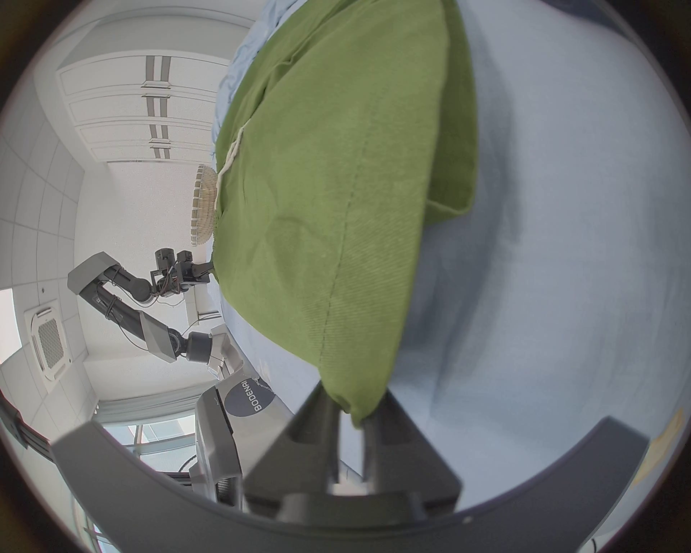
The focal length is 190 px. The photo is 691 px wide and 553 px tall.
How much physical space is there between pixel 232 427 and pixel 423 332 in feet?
0.799

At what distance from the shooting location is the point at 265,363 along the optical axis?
0.711 ft

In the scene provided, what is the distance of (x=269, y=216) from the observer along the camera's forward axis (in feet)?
0.505

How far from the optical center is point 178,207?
2090 millimetres

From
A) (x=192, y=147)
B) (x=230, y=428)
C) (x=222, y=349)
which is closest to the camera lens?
(x=230, y=428)

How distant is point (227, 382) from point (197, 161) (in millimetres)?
2688

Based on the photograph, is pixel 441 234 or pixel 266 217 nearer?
pixel 441 234

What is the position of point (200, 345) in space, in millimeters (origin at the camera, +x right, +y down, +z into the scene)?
(-382, 180, 399)

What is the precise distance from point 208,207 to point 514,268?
638 mm

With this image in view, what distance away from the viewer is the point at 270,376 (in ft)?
0.682

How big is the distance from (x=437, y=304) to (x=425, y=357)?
2.1 cm

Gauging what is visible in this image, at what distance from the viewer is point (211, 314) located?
296.2 centimetres

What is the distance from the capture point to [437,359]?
0.061 metres

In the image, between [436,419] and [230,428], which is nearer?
[436,419]

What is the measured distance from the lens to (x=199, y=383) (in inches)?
103.81

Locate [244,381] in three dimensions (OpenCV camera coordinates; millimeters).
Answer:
(-153, 159, 243)

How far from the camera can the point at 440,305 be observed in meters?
0.060

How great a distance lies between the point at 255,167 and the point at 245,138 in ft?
0.237

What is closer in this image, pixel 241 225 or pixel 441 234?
pixel 441 234

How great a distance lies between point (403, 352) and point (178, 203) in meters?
3.349

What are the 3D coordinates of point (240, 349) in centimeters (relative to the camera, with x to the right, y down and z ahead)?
(-21.7, 14.8, 34.2)

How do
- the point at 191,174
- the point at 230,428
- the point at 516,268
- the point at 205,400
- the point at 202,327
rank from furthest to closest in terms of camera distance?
1. the point at 202,327
2. the point at 191,174
3. the point at 205,400
4. the point at 230,428
5. the point at 516,268

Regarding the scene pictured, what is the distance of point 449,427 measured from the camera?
2.19 inches
